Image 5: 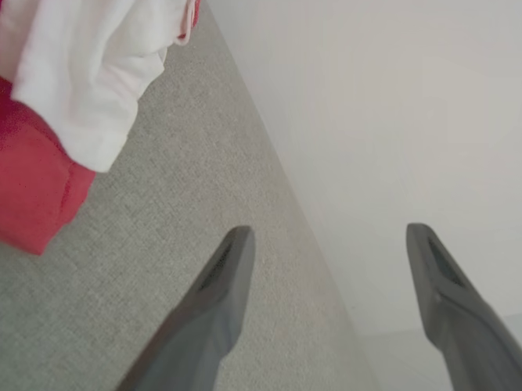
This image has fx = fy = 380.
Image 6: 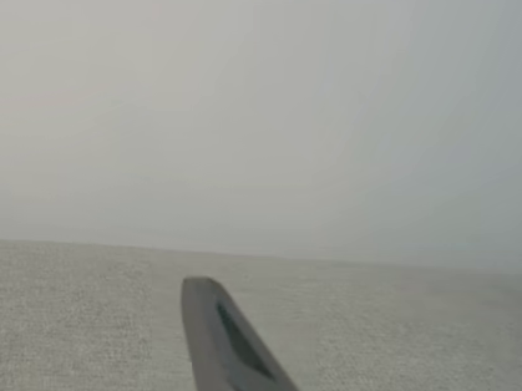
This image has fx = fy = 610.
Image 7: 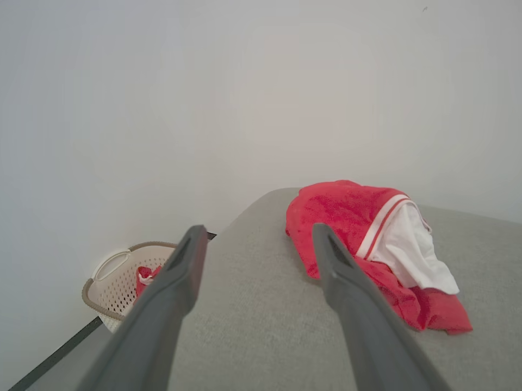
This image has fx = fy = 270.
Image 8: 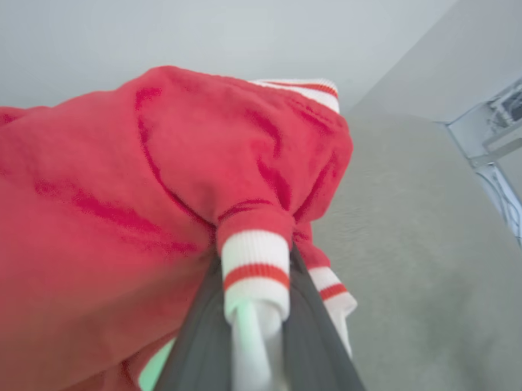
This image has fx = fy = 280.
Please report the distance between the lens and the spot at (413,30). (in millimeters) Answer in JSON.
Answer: {"answer_mm": 570}
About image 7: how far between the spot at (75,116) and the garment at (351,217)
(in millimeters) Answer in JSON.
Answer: {"answer_mm": 605}
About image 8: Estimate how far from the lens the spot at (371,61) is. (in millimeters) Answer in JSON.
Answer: {"answer_mm": 605}
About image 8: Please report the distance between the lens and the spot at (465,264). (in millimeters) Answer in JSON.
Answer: {"answer_mm": 457}
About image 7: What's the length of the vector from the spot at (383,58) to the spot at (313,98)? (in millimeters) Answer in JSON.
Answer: {"answer_mm": 169}
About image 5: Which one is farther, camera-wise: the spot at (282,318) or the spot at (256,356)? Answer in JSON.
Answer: {"answer": "spot at (282,318)"}
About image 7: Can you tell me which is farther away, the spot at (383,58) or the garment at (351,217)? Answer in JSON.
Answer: {"answer": "spot at (383,58)"}
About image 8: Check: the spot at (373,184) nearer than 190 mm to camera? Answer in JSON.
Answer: {"answer": false}
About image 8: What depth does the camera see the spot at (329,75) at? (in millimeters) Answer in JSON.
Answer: {"answer_mm": 592}
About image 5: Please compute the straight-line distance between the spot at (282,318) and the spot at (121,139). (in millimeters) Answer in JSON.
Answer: {"answer_mm": 214}
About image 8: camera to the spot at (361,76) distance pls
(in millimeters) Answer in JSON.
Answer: {"answer_mm": 645}
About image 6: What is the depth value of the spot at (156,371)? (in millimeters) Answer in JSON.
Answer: {"answer_mm": 320}
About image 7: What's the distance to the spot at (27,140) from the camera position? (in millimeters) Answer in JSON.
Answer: {"answer_mm": 504}
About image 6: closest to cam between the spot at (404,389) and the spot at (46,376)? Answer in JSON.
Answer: {"answer": "spot at (46,376)"}
